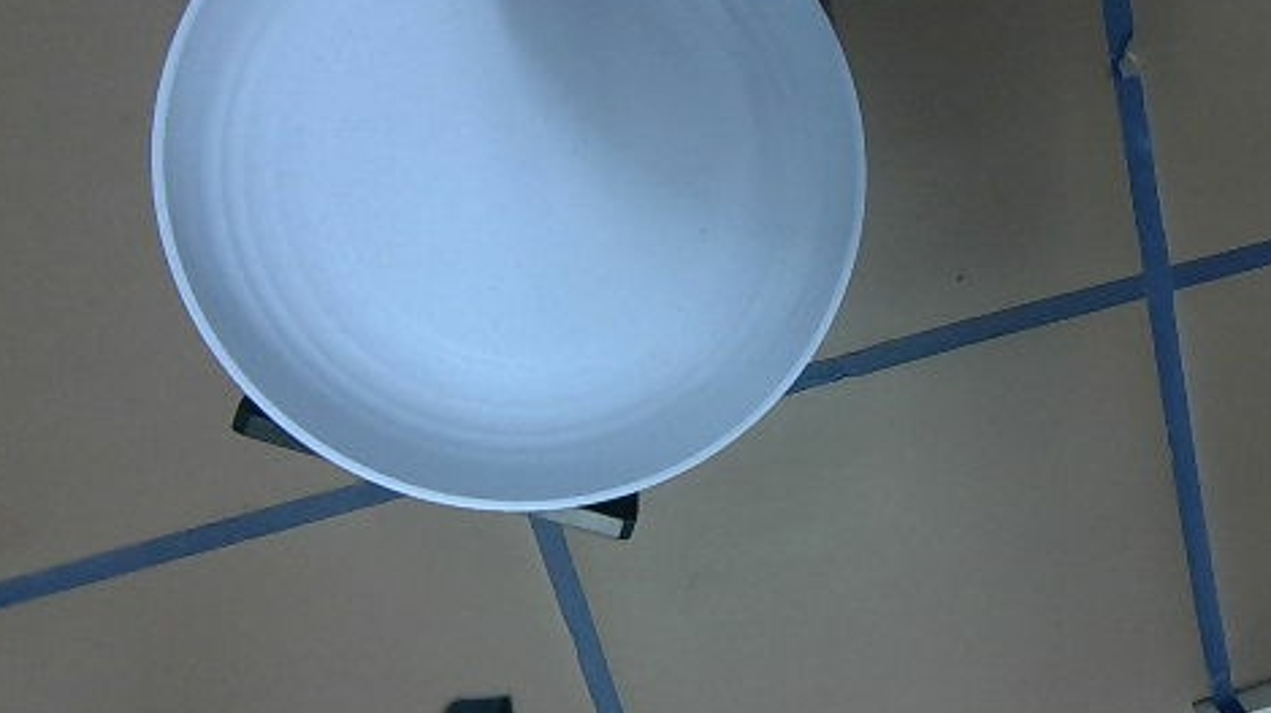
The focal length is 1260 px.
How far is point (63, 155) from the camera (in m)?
0.403
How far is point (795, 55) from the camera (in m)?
0.393
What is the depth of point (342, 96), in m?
0.384
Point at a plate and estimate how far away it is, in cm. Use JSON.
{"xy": [510, 166], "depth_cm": 40.3}
